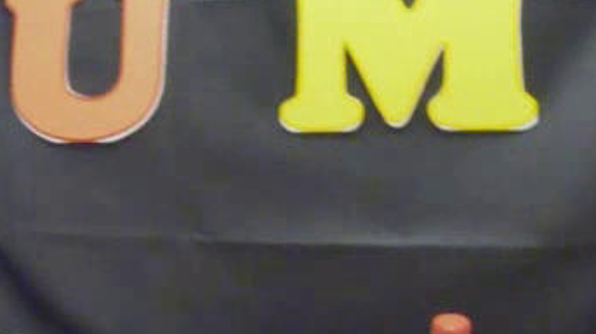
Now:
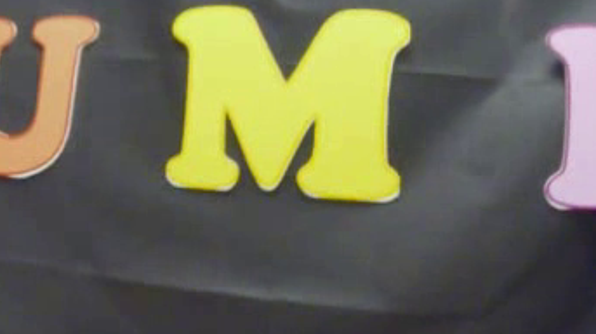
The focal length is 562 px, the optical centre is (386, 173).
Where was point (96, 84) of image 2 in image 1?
[189, 31]
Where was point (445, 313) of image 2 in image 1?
[594, 245]
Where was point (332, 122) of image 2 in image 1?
[463, 49]
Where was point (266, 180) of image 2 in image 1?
[395, 116]
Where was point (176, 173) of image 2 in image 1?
[291, 117]
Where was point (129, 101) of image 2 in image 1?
[230, 46]
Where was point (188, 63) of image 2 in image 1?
out of view
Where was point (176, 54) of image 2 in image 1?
out of view
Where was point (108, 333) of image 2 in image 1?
[227, 301]
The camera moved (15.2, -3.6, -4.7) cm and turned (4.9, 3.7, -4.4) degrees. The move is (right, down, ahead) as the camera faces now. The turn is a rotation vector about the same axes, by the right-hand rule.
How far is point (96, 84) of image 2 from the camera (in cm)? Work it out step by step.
Match in image 1: (189, 31)
Lens distortion: too large to triangulate
Depth ≈ 82.1 cm
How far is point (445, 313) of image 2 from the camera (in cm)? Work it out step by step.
Match in image 1: (594, 245)
Lens distortion: too large to triangulate
Depth ≈ 82.8 cm
